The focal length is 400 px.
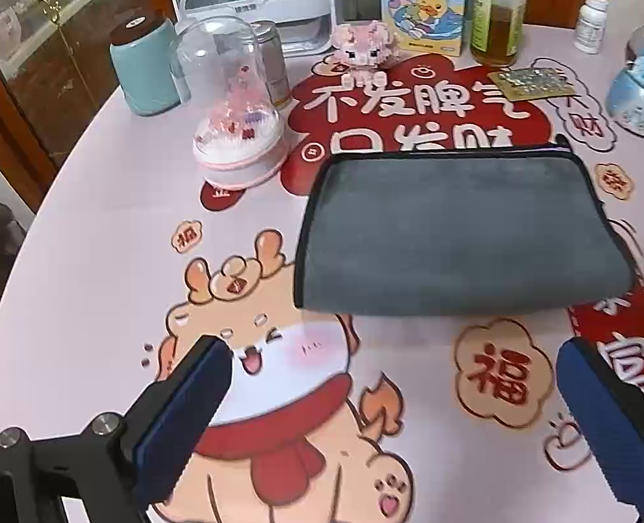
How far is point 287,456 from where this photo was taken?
0.275m

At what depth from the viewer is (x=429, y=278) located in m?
0.315

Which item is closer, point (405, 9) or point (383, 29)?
point (383, 29)

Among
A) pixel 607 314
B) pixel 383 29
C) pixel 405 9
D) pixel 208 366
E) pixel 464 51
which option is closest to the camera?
pixel 208 366

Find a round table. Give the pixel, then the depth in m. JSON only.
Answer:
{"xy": [87, 256], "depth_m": 0.410}

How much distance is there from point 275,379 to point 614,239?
323mm

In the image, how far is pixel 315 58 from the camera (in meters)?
0.562

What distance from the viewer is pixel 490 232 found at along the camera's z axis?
337 millimetres

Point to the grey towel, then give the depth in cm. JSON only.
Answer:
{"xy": [461, 237], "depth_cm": 34.0}

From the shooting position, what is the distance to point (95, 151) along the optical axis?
52.2 centimetres

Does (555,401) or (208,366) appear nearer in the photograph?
(208,366)

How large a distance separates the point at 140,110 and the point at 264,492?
0.526 meters

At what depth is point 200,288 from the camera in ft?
1.199

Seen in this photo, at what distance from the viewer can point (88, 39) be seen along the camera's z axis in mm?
1320

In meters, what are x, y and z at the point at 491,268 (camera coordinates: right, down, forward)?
(0.140, 0.007, 0.313)

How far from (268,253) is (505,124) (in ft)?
1.042

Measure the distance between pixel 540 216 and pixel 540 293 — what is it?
0.295 feet

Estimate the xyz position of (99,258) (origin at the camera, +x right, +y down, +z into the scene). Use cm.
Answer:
(-25.5, 0.1, 40.6)

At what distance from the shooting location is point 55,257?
0.420 m
